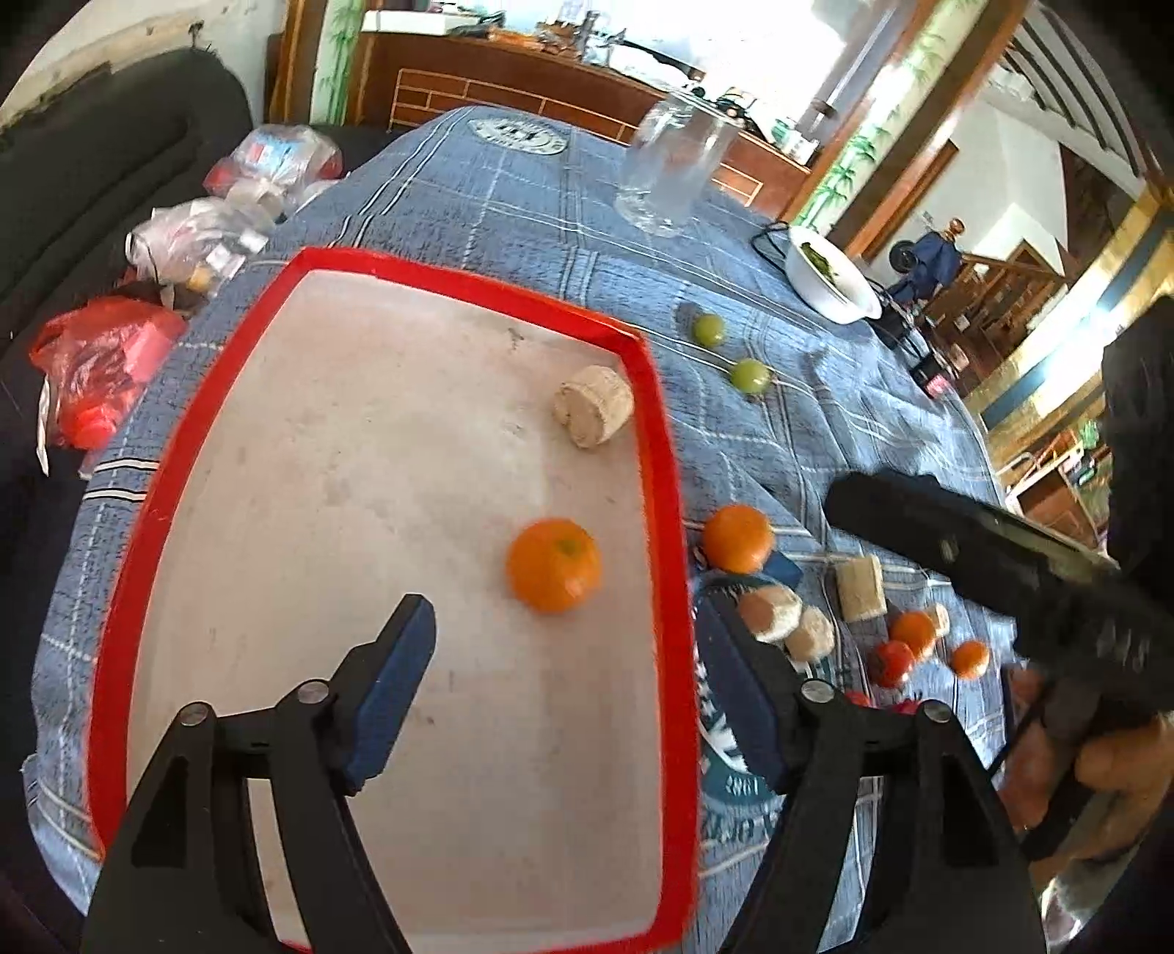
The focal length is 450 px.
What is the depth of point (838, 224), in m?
1.077
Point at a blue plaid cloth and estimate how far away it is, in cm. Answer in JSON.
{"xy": [446, 197], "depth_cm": 31.4}
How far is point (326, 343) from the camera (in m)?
0.196
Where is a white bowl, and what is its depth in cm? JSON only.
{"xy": [829, 303], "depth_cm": 43.0}
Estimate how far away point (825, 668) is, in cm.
21.0
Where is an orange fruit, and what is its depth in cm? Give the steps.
Position in the image: (552, 564)
Opposite edges: (517, 597), (587, 534)
Apparent size = sqrt((587 - 517)^2 + (597 - 534)^2) = 94 px
True size: about 3.5 cm
Distance from the camera = focal length * true size / apparent size = 450 * 3.5 / 94 = 16.8 cm
